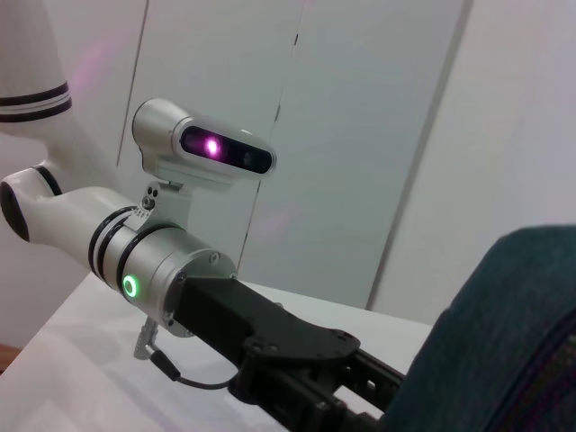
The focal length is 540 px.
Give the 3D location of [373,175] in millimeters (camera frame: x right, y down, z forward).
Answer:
(161, -85, 1110)

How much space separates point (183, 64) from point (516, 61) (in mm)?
612

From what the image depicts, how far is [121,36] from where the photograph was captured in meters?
1.093

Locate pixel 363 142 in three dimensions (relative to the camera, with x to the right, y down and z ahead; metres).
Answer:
(0.139, -0.151, 1.094)

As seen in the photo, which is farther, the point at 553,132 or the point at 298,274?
the point at 298,274

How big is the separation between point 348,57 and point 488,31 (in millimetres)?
252

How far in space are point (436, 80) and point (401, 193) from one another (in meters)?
0.231

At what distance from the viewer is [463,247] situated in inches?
34.95

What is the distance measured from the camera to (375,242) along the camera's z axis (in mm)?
1148

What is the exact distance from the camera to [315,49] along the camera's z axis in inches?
41.37

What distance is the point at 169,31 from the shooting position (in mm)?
1067

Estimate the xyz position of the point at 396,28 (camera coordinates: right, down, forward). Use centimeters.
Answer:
(19.4, -35.9, 104.0)

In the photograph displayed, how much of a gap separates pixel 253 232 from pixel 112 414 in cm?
80.4

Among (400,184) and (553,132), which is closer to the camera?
(553,132)

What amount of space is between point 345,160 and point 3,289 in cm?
102.6

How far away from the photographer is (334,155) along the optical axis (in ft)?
3.624

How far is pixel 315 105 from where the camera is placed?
3.544 feet

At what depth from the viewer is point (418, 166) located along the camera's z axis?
3.620ft

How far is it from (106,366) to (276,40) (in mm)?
787

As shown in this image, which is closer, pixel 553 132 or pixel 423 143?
pixel 553 132

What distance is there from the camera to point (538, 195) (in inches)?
28.84
